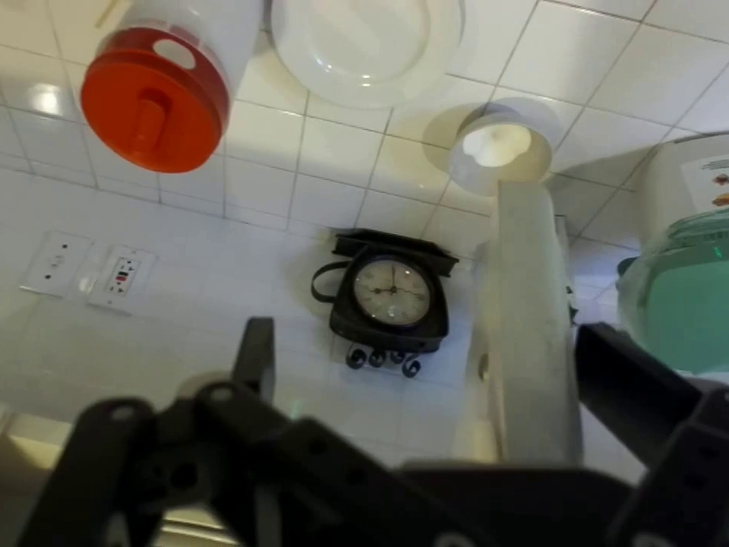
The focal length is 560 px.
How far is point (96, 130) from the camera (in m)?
0.501
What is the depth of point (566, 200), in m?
0.811
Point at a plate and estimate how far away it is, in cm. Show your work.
Pixel: (368, 50)
Opposite edges: (279, 54), (454, 54)
Apparent size = 454 - 279 = 175 px
Physical size ~ 20.5 cm
Depth = focal length * physical size / apparent size = 560 * 20.5 / 175 = 65.6 cm
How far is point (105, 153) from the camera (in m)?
0.903
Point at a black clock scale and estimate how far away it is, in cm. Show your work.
Pixel: (389, 314)
Opposite edges: (311, 290), (447, 313)
Apparent size = sqrt((447 - 311)**2 + (313 - 290)**2) = 138 px
Physical size ~ 21.7 cm
Depth = focal length * physical size / apparent size = 560 * 21.7 / 138 = 88.1 cm
